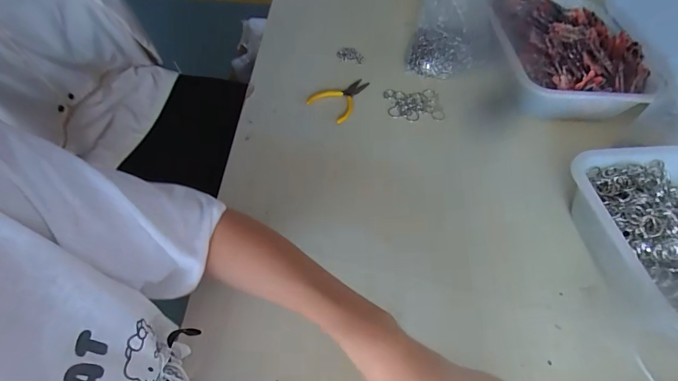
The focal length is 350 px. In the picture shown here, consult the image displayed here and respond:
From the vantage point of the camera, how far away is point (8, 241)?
18.9 centimetres

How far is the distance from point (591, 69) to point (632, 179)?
208 mm

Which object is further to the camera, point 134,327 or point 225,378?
point 225,378

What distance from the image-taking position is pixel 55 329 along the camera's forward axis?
20.7cm

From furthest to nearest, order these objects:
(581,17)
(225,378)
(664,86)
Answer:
(581,17), (664,86), (225,378)

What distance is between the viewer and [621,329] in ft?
1.255

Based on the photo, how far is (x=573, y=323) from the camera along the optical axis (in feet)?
1.328

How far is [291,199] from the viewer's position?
0.566m

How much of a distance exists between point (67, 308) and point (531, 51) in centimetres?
67.6

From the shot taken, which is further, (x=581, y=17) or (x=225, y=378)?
(x=581, y=17)

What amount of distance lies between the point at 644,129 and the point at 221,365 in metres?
0.684

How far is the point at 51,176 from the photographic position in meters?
0.221

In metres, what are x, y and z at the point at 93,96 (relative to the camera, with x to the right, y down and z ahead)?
(-0.619, -0.237, 0.905)

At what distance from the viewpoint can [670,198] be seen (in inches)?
17.78

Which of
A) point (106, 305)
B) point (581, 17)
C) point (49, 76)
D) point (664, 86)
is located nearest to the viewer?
point (106, 305)

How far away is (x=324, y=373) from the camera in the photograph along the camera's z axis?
352mm

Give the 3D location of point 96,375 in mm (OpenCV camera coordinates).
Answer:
(-150, 115, 220)

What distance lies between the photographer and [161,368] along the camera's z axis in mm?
263

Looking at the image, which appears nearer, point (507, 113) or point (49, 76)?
point (507, 113)

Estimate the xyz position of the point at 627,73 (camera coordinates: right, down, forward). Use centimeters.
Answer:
(47.6, -19.2, 57.0)

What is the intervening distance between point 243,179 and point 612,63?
628mm

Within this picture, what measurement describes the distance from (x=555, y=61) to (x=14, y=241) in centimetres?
67.7

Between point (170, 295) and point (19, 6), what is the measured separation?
2.818 ft
